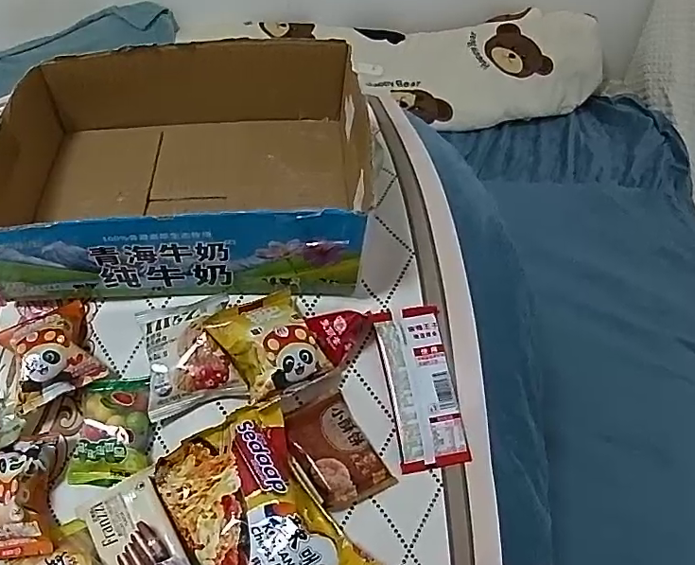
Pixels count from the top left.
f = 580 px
The blue sheet at (x=626, y=376) appears at a camera distance of eighty-five centimetres.
Of the orange panda bag at (x=51, y=352) and the bear-print pillow at (x=503, y=54), the one in front from the camera's view is the orange panda bag.
Out of the yellow Sedaap noodle pack at (x=276, y=528) and the empty open cardboard milk box at (x=172, y=257), the one further from the camera is the empty open cardboard milk box.
In this image, the point at (x=187, y=2) is behind the point at (x=87, y=403) by roughly eighty-three centimetres.
When the point at (x=582, y=97) and the point at (x=357, y=205) are compared by camera distance, the farther is the point at (x=582, y=97).
